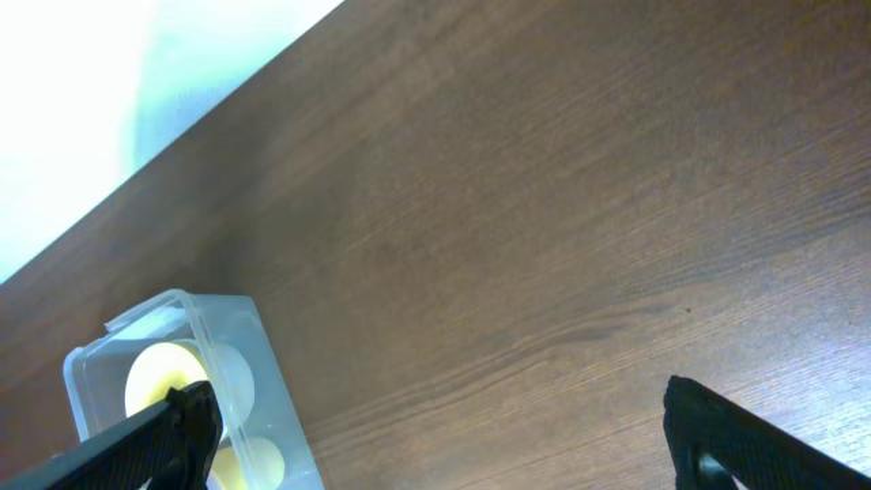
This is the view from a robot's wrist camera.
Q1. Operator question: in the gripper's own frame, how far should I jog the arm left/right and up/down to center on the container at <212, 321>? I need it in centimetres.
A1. 20.8 centimeters to the left; 16.8 centimeters down

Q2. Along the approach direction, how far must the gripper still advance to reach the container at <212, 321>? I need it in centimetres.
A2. About 27.3 centimeters

